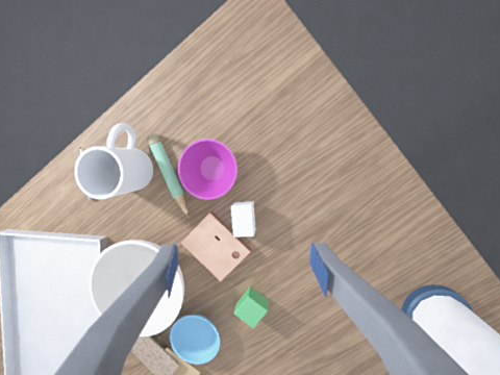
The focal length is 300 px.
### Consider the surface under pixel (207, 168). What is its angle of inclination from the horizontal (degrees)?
0

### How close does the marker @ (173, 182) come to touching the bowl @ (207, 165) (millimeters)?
26

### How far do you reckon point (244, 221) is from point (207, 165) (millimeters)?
108

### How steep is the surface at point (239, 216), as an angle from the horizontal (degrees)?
0

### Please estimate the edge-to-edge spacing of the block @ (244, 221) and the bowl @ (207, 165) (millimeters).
20

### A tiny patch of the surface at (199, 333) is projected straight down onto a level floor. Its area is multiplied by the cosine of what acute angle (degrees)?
0

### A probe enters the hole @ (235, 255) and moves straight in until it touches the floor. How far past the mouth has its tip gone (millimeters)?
9

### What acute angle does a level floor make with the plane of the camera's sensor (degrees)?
8

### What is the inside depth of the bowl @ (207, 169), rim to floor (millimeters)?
35

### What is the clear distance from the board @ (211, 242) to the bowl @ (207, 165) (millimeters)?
32

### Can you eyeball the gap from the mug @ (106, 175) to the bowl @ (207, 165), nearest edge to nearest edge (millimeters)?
55

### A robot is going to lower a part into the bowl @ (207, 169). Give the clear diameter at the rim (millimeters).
83

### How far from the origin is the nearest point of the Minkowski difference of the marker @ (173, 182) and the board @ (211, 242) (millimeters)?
17

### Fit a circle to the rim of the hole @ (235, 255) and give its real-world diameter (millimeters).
13

